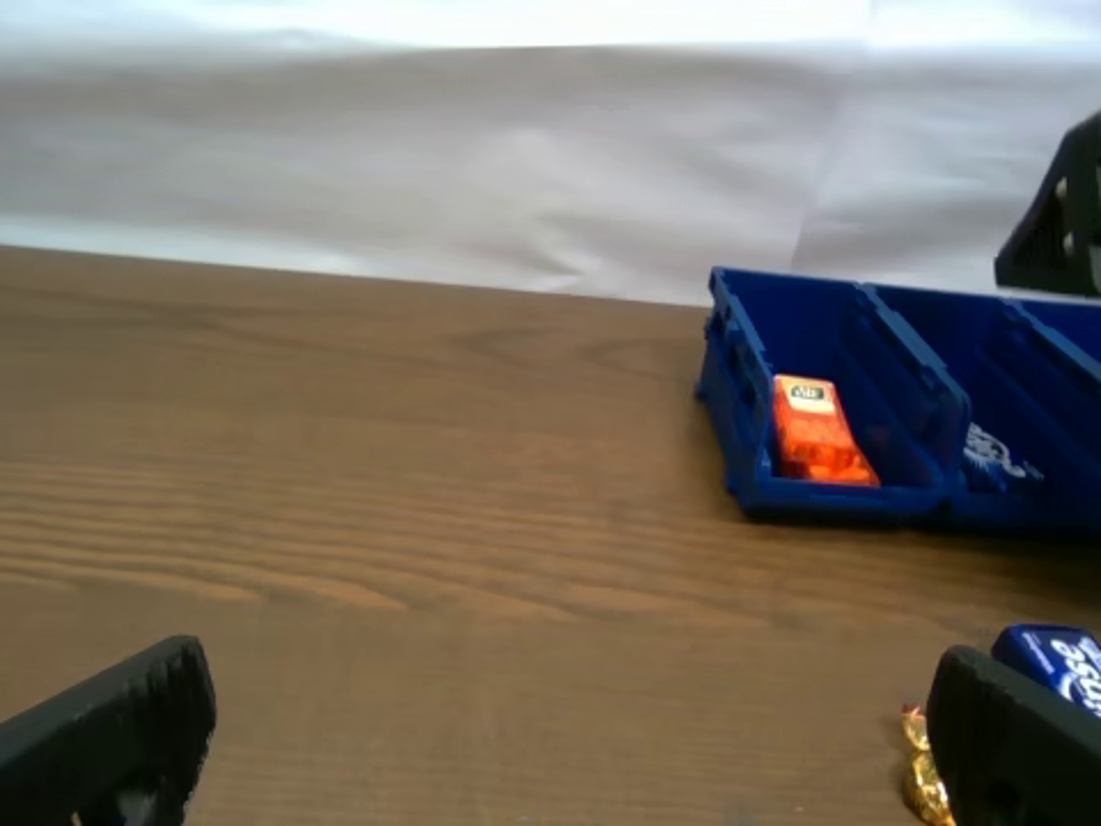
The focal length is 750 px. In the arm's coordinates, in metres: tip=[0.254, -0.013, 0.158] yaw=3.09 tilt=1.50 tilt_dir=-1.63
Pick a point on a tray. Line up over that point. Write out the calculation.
Tray: pixel (1079, 496)
Spot straight below the gripper: below the picture
Error right in the picture: about 0.281 m
Error up in the picture: about 0.274 m
Picture right, in the arm's axes = (cos(yaw), sin(yaw)) = (cos(3.09), sin(3.09)) = (-0.999, 0.052)
Picture up, in the arm's axes = (-sin(yaw), cos(yaw)) = (-0.052, -0.999)
Move = error right * picture right + error up * picture up = 0.281 * (-0.999, 0.052) + 0.274 * (-0.052, -0.999) = (-0.295, -0.259) m
Target = tip + move = (0.254, -0.013) + (-0.295, -0.259) = (-0.041, -0.272) m
Distance to move = sqrt((-0.295)^2 + (-0.259)^2) = 0.393 m
Lined up to begin with (within 0.02 m)? 0.393 >= 0.02, so no
